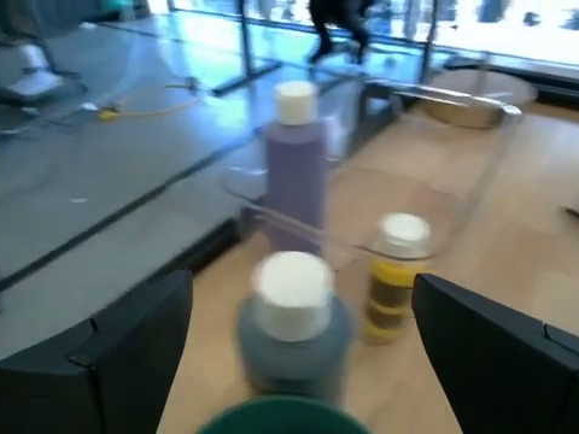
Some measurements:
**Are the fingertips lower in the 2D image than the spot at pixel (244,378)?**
no

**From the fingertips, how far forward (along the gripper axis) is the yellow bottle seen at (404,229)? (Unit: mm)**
~133 mm

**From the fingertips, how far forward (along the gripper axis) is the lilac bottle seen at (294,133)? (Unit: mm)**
~181 mm

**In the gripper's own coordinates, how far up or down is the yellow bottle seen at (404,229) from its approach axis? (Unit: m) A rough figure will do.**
down 0.03 m

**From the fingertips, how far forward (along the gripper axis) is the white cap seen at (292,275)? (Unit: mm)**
~33 mm

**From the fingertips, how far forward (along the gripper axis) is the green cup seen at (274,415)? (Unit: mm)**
~20 mm

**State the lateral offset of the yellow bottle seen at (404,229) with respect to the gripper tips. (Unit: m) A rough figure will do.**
right 0.08 m

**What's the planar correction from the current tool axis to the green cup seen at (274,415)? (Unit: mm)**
left 7 mm, then down 67 mm

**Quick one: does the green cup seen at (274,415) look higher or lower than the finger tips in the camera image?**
lower

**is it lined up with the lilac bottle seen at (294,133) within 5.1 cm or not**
yes

